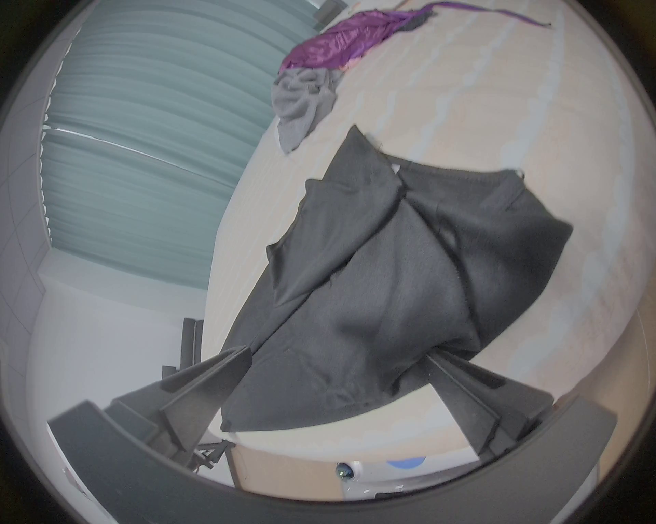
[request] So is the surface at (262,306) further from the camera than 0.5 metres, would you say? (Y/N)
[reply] N
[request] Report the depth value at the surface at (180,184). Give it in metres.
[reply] 1.220 metres
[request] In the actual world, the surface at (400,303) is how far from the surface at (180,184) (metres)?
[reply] 1.913 metres
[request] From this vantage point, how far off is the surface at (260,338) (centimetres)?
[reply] 23.1 centimetres
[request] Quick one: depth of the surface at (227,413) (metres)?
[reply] 0.290 metres
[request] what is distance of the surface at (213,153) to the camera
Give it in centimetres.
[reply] 117.4 centimetres
